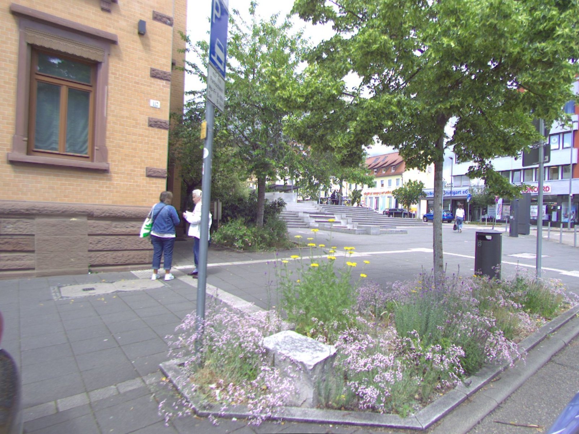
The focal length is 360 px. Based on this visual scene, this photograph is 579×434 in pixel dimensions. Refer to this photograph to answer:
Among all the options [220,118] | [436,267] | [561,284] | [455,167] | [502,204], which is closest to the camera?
[220,118]

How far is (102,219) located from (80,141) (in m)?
1.65

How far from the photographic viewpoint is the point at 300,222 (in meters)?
21.7

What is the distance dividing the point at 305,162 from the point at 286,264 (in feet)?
11.3

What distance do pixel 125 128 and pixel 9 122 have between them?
6.31 feet

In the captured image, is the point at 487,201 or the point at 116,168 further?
the point at 487,201

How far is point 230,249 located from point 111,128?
459cm

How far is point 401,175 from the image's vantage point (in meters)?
64.8

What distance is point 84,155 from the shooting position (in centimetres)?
753

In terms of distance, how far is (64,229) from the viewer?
740 cm

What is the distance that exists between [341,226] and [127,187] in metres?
16.6

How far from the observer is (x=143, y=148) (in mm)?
8004

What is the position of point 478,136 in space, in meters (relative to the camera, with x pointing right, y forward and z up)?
(1.97, 3.65, 0.80)

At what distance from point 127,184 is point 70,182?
1033mm

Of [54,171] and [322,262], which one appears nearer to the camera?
[54,171]

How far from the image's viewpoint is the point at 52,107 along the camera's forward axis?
733cm

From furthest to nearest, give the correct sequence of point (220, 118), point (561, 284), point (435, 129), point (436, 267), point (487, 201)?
point (487, 201) → point (436, 267) → point (561, 284) → point (435, 129) → point (220, 118)

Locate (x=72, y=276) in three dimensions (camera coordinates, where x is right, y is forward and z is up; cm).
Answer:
(-404, 688, -107)

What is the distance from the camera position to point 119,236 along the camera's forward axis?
767 centimetres

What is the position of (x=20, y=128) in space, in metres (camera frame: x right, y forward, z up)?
(-4.93, 6.76, 1.57)

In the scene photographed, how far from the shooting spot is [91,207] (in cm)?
736

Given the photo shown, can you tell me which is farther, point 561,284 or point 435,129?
point 561,284

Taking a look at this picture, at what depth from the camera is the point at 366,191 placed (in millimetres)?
73406
